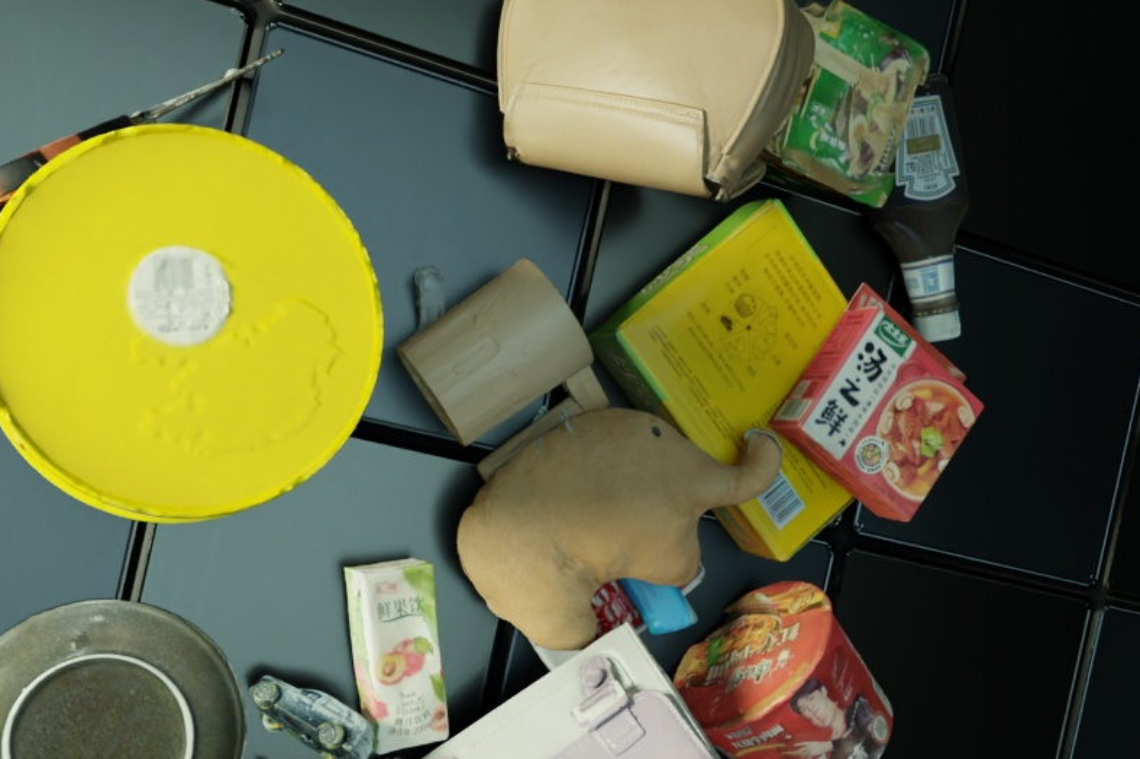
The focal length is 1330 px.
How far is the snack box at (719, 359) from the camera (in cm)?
95.4
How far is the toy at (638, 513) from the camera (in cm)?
88.5
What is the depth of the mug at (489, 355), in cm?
88.9
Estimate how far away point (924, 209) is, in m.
0.982
